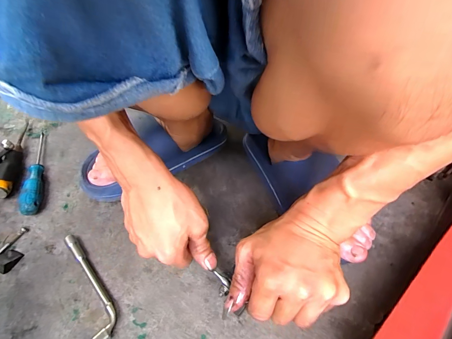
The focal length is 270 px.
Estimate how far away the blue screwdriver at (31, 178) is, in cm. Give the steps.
Edge pixels: (44, 133), (20, 213)
Actual size across the view ≈ 13.9 cm
Size in the image = √((44 − 20)² + (213 − 133)²) = 84 px
Distance = focal length × actual size / size in the image = 270 × 13.9 / 84 = 44.7 cm
